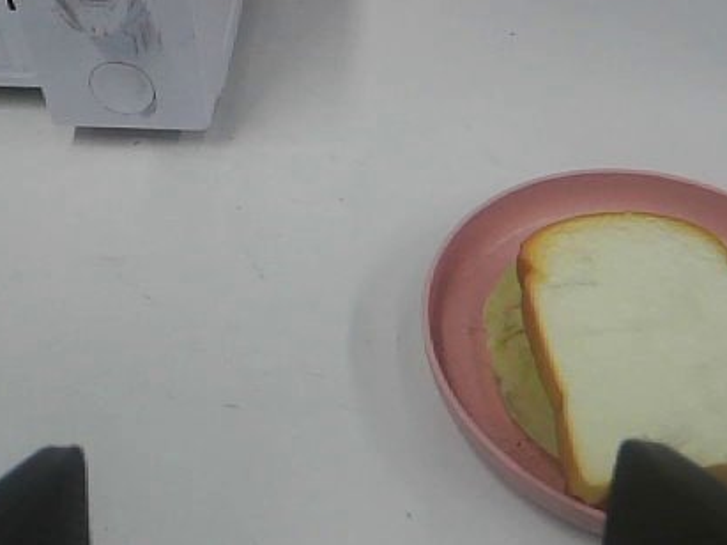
1. Determine whether the round pink plate at pixel (455, 338) is located at a distance greater than 30 in from the camera. Write 1 for yes and 0 for no.
0
2. How far is the spot at (515, 199) from me, looking through this camera? A rough figure will do.
Roughly 18 in.
3. distance from camera to the spot at (352, 315)? A rough figure will do.
Roughly 18 in.
4. What depth does the camera see the spot at (722, 330) at? A rough figure will do.
Roughly 15 in.
5. Give the depth of the spot at (393, 220) relative to the camera. A rough figure will do.
Roughly 19 in.
6. What depth does the camera see the spot at (299, 464) at? A rough figure will do.
Roughly 15 in.
7. Quick sanity check: the spot at (255, 89) more than 30 in out from the camera? Write 1 for yes and 0 for no.
0
8. Need depth of the spot at (386, 356) from the camera. A rough figure will do.
Roughly 17 in.
